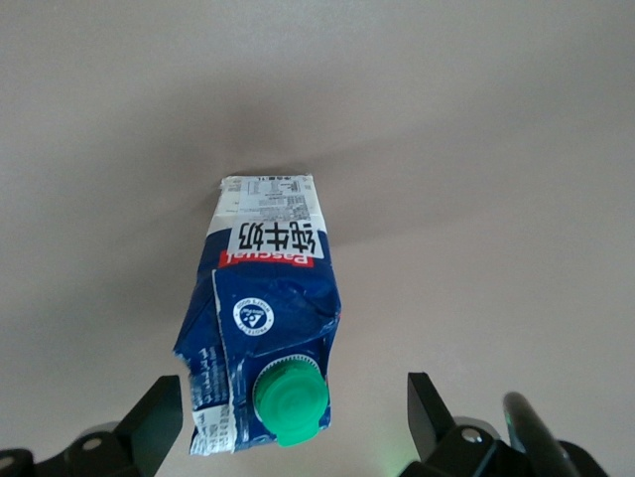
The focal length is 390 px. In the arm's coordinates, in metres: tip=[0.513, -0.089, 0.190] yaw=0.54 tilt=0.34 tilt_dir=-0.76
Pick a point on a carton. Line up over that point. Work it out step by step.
Carton: pixel (265, 333)
Going straight down, the gripper lands at: (294, 380)
Gap right in the image ≈ -0.010 m
Gap up in the image ≈ 0.020 m
Image right, in the arm's axes = (cos(yaw), sin(yaw)) = (cos(0.54), sin(0.54)) = (0.858, 0.514)
Image up, in the arm's axes = (-sin(yaw), cos(yaw)) = (-0.514, 0.858)
Move = gap right * image right + gap up * image up = -0.010 * (0.858, 0.514) + 0.020 * (-0.514, 0.858) = (-0.019, 0.012) m
Goal = tip + move = (0.513, -0.089) + (-0.019, 0.012) = (0.494, -0.077) m
Length of the move = sqrt((-0.019)^2 + 0.012^2) = 0.022 m
Lined up before moving (within 0.02 m)? 0.022 >= 0.02, so no
